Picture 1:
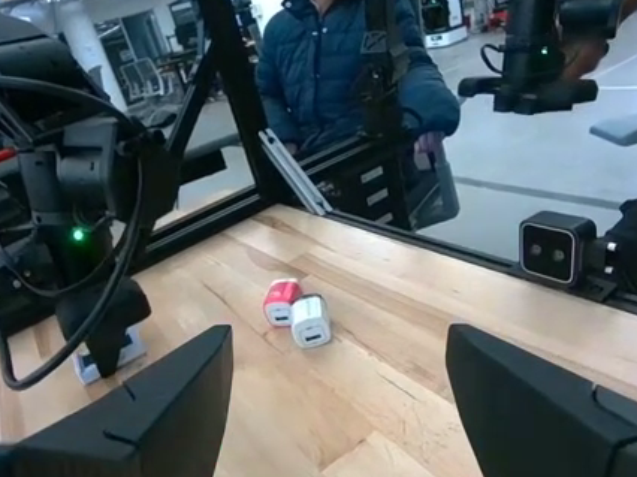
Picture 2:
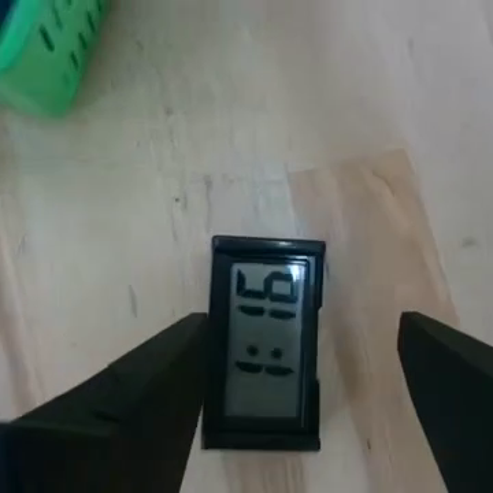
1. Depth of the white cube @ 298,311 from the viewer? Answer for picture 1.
approximately 39.1 cm
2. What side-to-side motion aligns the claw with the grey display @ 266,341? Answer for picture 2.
1.0 cm left
